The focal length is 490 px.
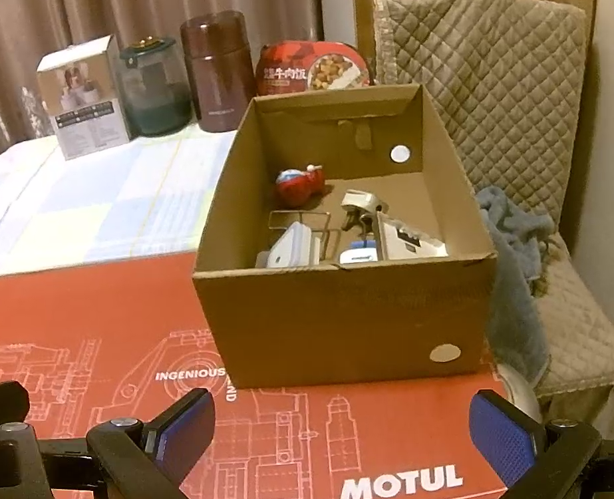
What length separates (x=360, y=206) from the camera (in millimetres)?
540

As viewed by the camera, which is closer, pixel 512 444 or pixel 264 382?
pixel 512 444

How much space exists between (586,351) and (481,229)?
1.866 ft

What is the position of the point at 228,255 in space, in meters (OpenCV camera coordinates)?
(-0.068, 0.005, 0.430)

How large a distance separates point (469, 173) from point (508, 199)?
0.106 meters

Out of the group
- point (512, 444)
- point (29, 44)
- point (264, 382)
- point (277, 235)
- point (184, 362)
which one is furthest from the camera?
point (29, 44)

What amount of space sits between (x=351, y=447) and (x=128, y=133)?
0.696 metres

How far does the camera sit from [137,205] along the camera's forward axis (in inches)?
26.89

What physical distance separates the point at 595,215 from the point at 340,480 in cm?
92.3

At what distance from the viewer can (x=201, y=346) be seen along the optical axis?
0.464m

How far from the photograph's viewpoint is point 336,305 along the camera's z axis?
349mm

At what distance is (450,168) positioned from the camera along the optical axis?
1.482ft

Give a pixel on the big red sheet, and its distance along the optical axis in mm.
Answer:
[77, 324], 509 mm

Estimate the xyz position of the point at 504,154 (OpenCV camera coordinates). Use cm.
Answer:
(38.6, -19.1, 92.1)

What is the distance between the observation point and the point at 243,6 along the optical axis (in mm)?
1508

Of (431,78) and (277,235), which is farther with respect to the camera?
(431,78)

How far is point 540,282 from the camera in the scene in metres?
0.904

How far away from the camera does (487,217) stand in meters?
0.843
